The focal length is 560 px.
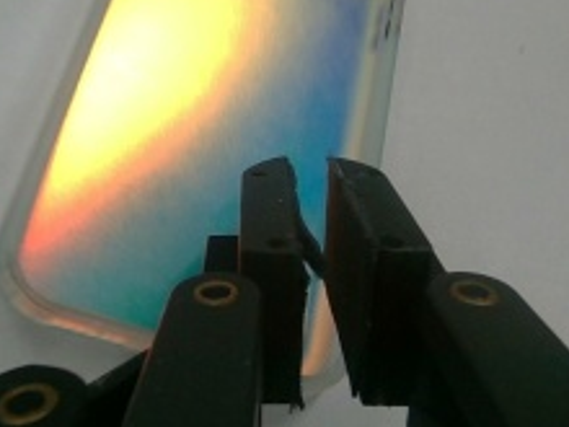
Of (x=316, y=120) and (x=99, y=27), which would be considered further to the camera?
(x=316, y=120)

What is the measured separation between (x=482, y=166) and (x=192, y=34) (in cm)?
9.2

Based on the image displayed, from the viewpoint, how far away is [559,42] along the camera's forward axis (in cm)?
20.4

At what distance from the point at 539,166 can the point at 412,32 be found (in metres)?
0.059

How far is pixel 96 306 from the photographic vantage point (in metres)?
0.108

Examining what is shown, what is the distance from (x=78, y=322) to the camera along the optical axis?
0.347ft

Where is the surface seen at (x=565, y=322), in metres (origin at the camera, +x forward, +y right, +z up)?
(0.169, 0.081, -0.032)

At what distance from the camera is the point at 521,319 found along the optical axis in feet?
0.225

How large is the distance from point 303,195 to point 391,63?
5.5 cm

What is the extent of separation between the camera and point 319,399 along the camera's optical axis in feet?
0.412

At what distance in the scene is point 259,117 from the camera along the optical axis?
0.136m

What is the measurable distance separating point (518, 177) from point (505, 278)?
33 mm

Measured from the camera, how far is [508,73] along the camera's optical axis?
18.6cm

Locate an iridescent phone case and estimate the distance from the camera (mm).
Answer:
(208, 109), 130 mm

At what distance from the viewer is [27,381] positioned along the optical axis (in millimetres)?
59

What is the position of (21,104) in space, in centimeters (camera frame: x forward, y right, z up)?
(11.0, -5.3, 2.2)

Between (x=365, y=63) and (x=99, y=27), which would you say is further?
(x=365, y=63)
